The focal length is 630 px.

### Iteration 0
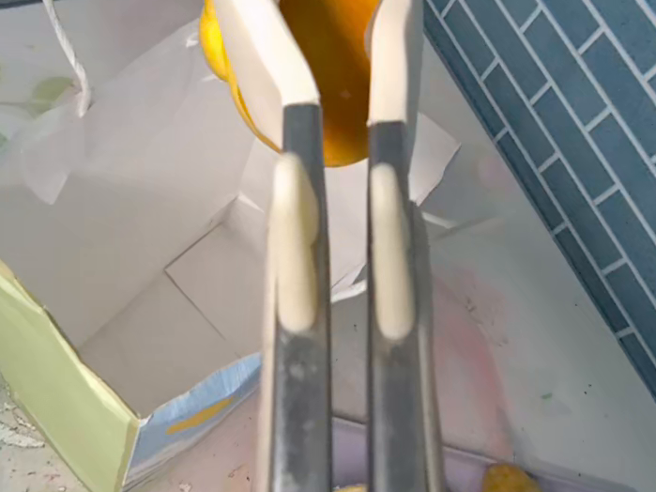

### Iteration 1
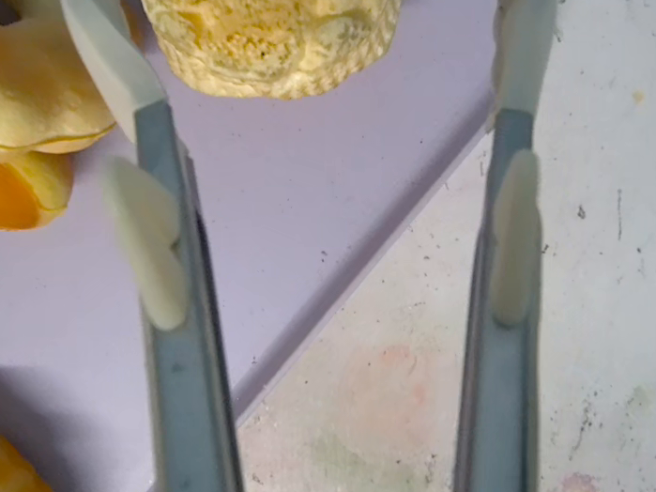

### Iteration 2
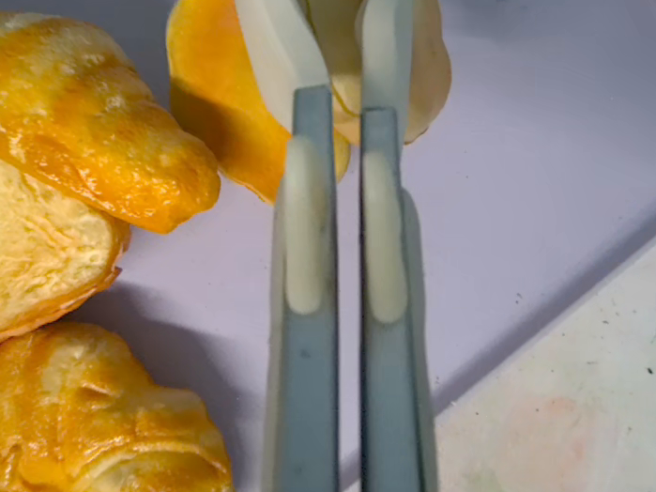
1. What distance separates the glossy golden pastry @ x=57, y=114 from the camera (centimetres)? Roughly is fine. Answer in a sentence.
I'd say 20 cm.
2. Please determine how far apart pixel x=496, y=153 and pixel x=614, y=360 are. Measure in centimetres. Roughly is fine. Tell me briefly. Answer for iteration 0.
Around 24 cm.
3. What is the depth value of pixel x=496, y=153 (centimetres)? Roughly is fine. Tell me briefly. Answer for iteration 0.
Maybe 71 cm.
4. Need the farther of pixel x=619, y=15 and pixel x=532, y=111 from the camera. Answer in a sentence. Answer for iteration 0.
I'd go with pixel x=532, y=111.
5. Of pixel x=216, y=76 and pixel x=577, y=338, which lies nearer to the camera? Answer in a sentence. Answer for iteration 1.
Pixel x=216, y=76 is nearer.
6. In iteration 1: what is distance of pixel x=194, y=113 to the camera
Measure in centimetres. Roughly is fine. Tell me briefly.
Depth: 24 cm.
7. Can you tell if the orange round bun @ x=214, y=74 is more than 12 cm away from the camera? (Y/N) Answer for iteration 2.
Y
